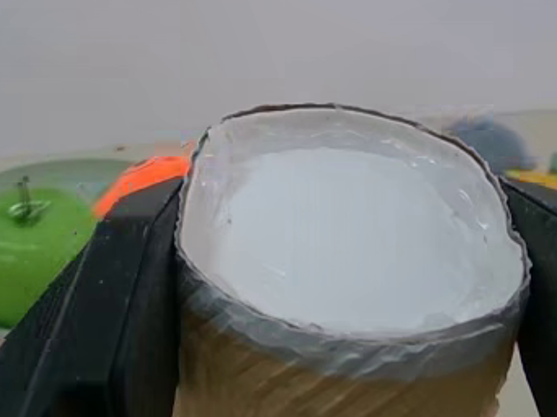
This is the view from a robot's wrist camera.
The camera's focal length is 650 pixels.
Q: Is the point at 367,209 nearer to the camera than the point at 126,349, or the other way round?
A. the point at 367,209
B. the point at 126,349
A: B
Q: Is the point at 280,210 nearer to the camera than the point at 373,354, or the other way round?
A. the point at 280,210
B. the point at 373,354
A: B
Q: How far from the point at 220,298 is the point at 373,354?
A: 1.9 centimetres
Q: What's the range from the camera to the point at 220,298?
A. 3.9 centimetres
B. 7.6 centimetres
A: B
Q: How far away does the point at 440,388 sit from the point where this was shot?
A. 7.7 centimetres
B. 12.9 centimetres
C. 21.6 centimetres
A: A
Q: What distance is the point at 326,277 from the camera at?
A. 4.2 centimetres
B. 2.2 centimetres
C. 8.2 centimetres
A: C
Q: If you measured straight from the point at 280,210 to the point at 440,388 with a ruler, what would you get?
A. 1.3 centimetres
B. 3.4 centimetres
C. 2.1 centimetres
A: B
